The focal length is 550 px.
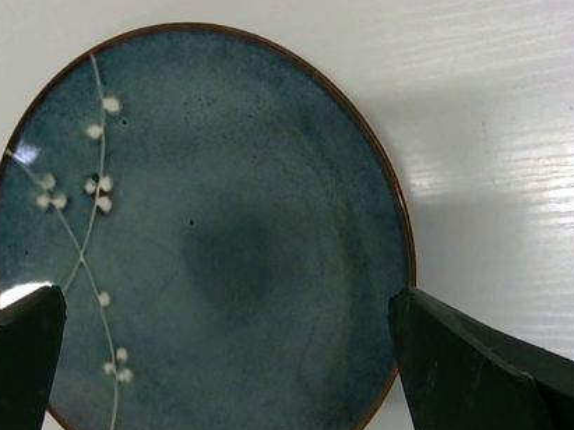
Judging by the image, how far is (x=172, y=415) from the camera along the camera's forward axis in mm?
260

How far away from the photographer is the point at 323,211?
0.760 feet

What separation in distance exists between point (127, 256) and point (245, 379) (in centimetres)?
8.3

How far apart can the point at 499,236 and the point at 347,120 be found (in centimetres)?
7.6

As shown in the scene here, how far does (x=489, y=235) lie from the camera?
0.739ft

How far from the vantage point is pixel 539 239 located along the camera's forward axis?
0.220 metres

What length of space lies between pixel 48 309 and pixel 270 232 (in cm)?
12.5

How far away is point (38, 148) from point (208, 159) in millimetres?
89

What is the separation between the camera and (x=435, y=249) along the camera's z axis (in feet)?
0.759

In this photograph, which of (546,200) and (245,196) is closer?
(546,200)

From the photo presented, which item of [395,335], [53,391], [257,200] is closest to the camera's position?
[395,335]

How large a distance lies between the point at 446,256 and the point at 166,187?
0.128 meters

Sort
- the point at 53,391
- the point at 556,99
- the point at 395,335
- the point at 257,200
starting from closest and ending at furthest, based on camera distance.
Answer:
1. the point at 395,335
2. the point at 556,99
3. the point at 257,200
4. the point at 53,391

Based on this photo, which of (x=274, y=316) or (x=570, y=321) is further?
(x=274, y=316)

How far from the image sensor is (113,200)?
266 mm

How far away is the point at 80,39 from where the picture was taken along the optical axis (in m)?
0.276

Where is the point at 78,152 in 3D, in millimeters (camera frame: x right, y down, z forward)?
(-103, -31, 264)

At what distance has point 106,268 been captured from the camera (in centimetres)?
27.0

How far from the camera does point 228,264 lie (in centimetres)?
25.2

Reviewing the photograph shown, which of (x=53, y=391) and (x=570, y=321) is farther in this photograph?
(x=53, y=391)

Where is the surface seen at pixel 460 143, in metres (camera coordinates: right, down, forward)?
(0.069, -0.029, 0.226)

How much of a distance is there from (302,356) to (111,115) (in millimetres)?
143

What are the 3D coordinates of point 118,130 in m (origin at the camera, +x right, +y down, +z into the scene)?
(-0.081, -0.041, 0.258)
